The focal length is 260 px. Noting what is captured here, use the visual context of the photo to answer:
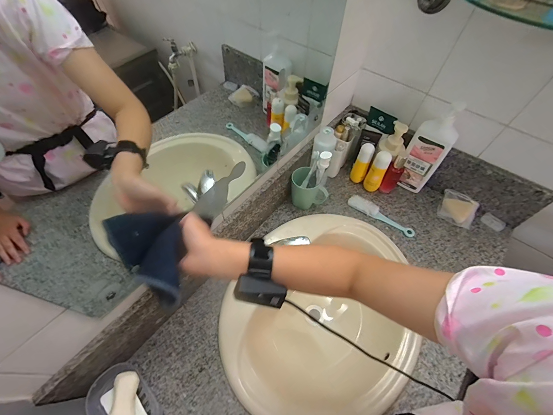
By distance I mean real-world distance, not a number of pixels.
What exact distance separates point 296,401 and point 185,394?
9.14 inches

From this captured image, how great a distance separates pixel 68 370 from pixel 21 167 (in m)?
0.557

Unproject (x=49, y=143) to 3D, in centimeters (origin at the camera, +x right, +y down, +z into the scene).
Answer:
(-60.8, -17.2, 68.2)

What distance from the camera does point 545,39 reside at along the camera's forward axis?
1.462 feet

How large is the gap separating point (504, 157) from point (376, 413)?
71.2cm

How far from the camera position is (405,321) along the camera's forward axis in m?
0.315

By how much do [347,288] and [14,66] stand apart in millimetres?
758

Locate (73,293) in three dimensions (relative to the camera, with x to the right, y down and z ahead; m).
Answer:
(-0.499, 0.212, 0.626)

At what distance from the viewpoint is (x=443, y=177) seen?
80.2 cm

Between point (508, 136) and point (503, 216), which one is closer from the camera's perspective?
point (508, 136)

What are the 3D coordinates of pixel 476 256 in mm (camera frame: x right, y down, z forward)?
(543, 133, 710)

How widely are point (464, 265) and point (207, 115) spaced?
3.209ft

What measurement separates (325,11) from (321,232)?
2.008 ft

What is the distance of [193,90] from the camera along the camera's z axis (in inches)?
50.79

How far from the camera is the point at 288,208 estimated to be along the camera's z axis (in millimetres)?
810

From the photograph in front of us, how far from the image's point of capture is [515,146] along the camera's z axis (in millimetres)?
666

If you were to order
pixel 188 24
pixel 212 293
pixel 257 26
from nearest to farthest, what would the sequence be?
pixel 212 293
pixel 257 26
pixel 188 24

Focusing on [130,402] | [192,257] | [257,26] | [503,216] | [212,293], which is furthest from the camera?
[257,26]

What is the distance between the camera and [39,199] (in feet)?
2.596

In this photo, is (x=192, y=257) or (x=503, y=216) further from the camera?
(x=503, y=216)

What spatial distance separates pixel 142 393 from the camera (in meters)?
0.513

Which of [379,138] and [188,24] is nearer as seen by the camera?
[379,138]

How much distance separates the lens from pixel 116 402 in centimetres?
47.6
